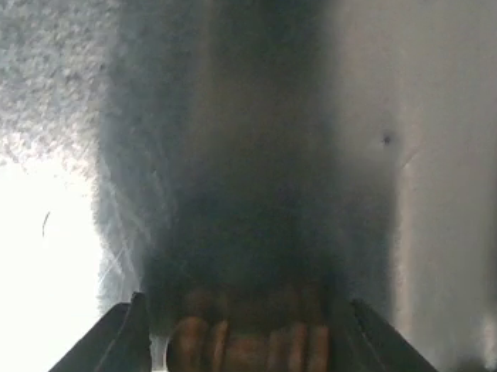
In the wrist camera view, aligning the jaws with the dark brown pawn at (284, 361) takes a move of 7 millimetres right and 1 millimetre down.
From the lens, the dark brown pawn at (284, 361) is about 91 millimetres away.
